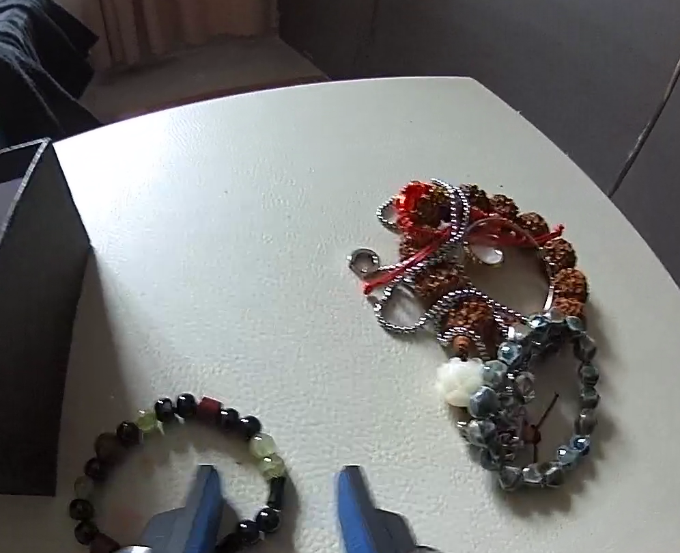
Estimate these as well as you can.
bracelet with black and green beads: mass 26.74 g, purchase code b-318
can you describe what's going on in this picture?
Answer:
some beaded jewelry is lying on a pale textured tabletop, with a tangled pile on the right and a separate dark and green bracelet at the lower left. two blue gripper fingertips reach in from the bottom, close to that separate bracelet. a dark open box stands at the left edge, and the background is mostly dim.
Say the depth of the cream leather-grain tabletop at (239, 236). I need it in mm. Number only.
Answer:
176
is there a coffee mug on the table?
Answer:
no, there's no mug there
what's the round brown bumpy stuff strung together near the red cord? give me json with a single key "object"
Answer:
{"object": "beaded bracelet"}
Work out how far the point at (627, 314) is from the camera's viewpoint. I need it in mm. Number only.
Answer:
179
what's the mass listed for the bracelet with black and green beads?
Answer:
26.74 g
